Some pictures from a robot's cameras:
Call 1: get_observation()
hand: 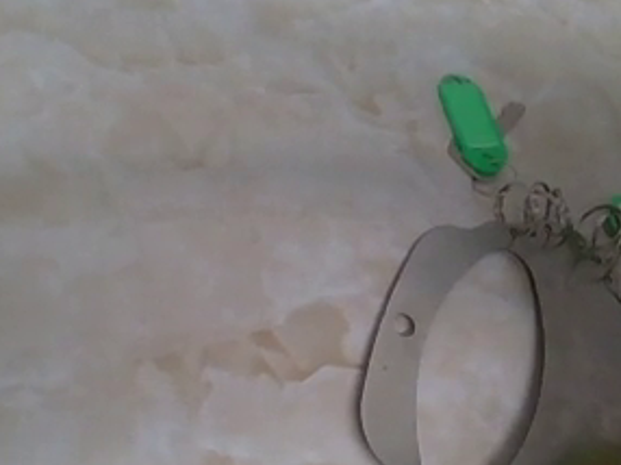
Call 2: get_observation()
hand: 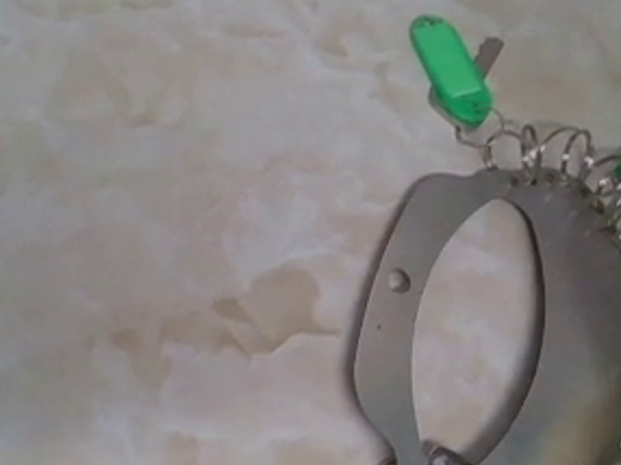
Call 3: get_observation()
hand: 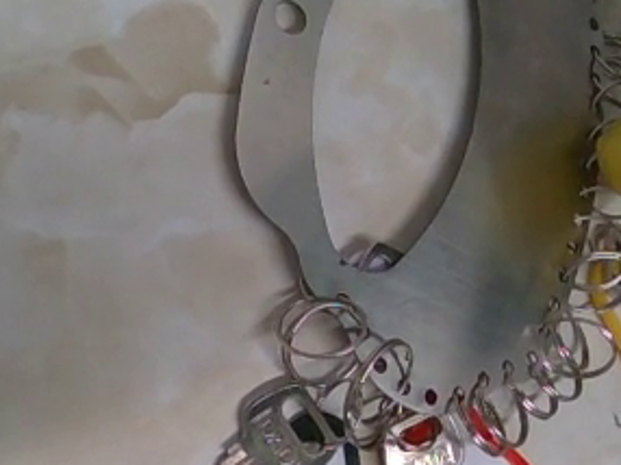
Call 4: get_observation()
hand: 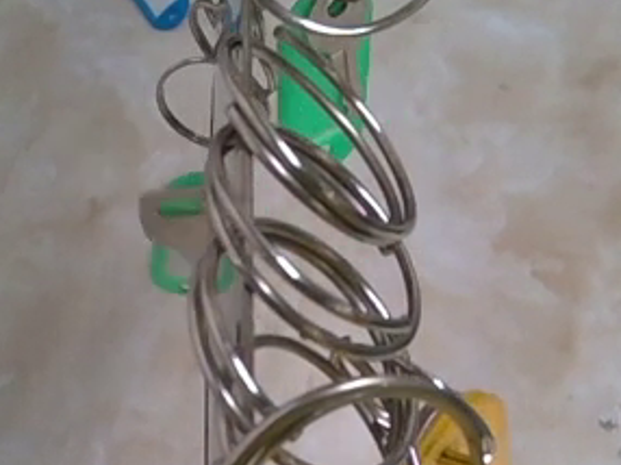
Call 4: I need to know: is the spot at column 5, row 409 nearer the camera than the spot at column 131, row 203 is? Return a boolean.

true

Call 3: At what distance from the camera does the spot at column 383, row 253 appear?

9.2 in

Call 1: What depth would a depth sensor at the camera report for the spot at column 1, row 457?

9.6 in

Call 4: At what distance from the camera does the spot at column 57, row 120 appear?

15.5 in

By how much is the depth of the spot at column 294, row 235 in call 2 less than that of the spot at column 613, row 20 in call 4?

3.4 in

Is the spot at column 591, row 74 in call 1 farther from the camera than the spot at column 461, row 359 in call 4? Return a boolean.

true

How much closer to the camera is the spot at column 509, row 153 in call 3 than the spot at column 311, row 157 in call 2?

1.9 in

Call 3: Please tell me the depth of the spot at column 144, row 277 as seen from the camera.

7.9 in

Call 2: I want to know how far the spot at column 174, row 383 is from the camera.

10.2 in

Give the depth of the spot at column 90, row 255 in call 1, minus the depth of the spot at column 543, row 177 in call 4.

-2.2 in

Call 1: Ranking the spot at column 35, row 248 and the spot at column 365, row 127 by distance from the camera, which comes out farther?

the spot at column 365, row 127

